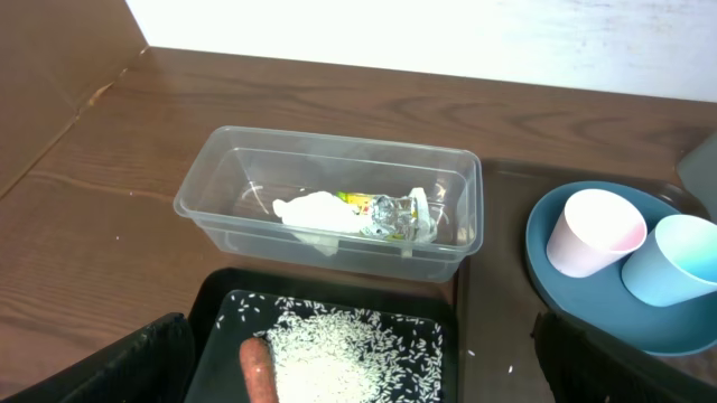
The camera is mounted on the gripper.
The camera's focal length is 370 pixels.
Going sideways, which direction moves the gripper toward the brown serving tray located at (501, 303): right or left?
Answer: right
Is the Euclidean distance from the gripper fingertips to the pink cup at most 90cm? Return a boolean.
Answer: true
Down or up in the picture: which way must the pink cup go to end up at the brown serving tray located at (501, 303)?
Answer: down
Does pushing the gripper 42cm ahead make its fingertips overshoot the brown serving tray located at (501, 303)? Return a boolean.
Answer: true
